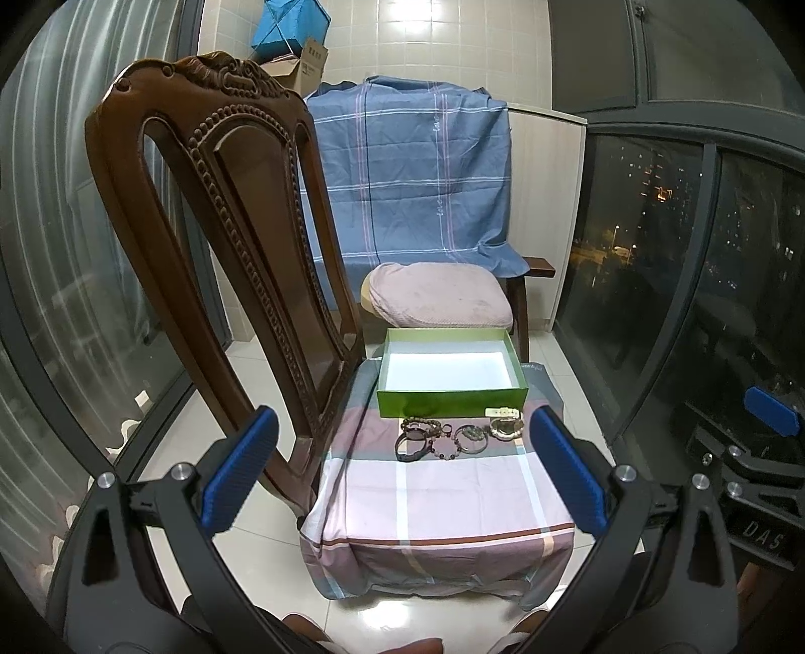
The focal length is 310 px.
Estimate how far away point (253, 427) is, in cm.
9.1
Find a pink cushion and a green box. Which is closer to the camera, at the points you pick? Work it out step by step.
Pink cushion: pixel (417, 294), depth ≈ 81.9 cm
Green box: pixel (434, 373), depth ≈ 66.2 cm
Compare the depths: 66.2 < 81.9
Closer: green box
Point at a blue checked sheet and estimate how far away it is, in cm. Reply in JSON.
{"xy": [415, 157], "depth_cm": 112.3}
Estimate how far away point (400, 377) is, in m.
0.659
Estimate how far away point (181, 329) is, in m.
0.203
